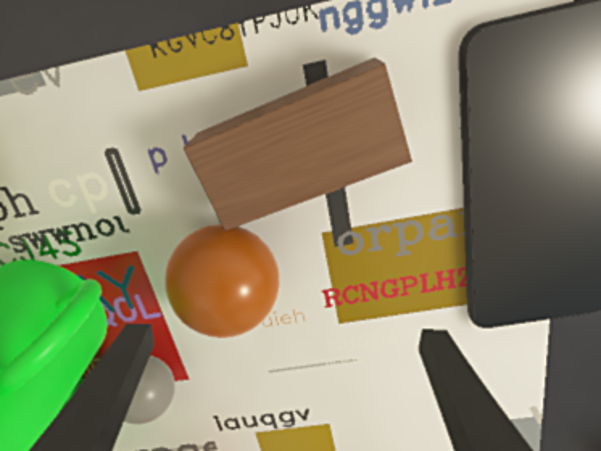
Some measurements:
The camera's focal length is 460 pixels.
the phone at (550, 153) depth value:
21.7 centimetres.
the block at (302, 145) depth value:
19.3 centimetres.
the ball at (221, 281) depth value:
19.5 centimetres.
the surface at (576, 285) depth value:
24.4 centimetres.
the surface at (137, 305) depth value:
26.1 centimetres.
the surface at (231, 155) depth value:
19.5 centimetres.
